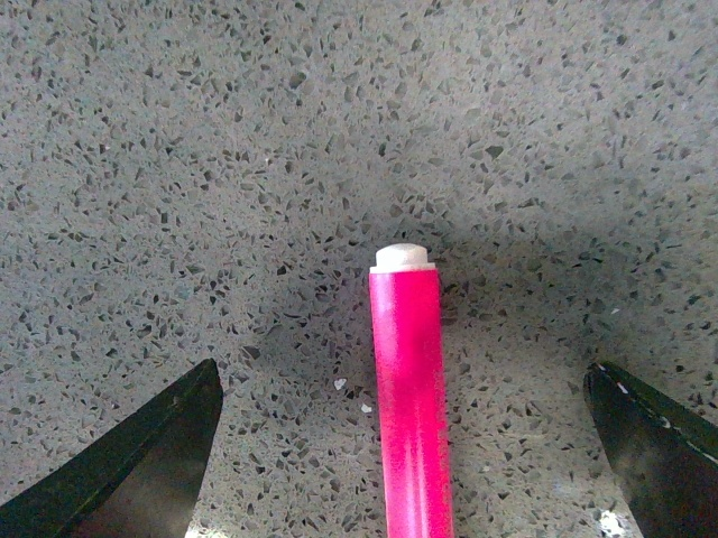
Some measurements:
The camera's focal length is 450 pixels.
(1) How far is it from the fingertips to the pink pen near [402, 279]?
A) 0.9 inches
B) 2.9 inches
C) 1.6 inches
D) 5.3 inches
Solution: A
